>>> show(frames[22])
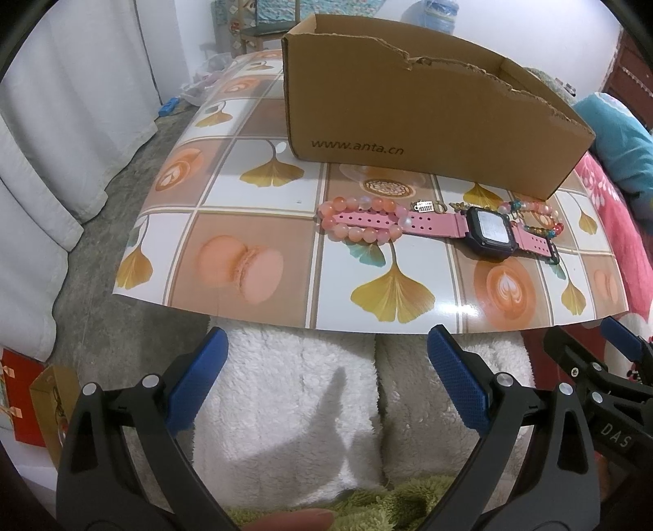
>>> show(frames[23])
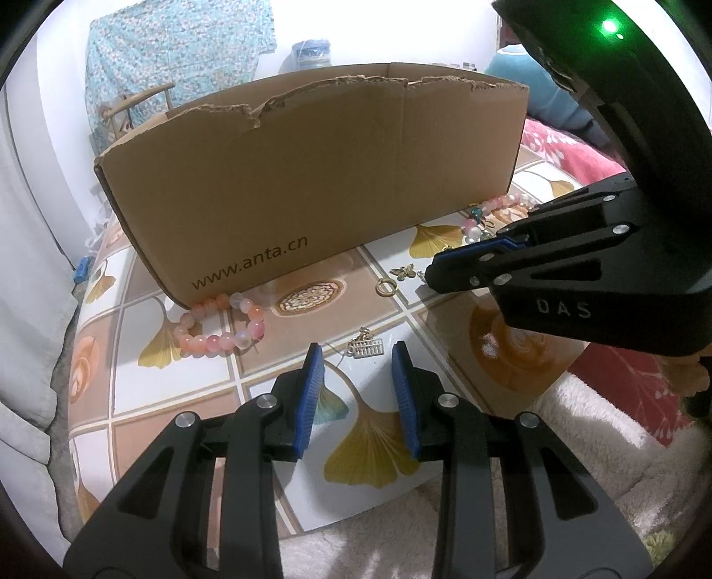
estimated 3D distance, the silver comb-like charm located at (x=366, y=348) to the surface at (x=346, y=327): 1.6 cm
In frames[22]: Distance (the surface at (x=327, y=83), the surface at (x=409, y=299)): 15.4 cm
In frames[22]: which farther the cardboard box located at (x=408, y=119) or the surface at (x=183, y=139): the surface at (x=183, y=139)
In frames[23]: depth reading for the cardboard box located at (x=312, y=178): 13.6 cm
